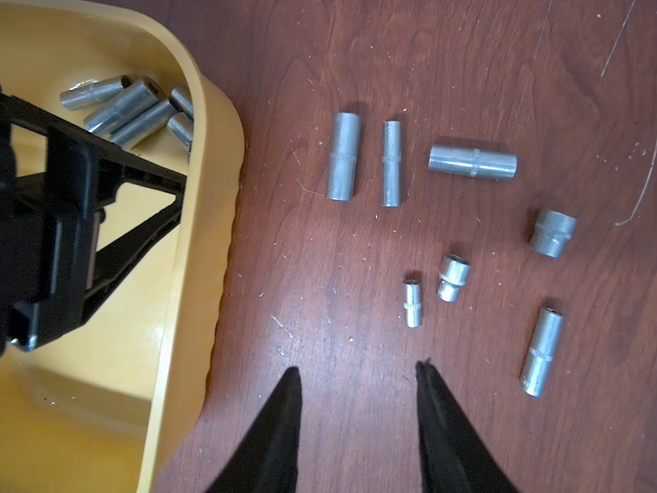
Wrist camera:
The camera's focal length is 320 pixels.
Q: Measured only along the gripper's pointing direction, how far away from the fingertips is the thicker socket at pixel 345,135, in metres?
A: 0.12
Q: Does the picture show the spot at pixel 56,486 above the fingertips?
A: no
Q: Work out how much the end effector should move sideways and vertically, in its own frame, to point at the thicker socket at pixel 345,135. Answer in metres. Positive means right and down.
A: -0.01, -0.04
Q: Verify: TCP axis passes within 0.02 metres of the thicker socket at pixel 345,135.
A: no
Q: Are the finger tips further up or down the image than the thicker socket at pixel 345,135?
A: down
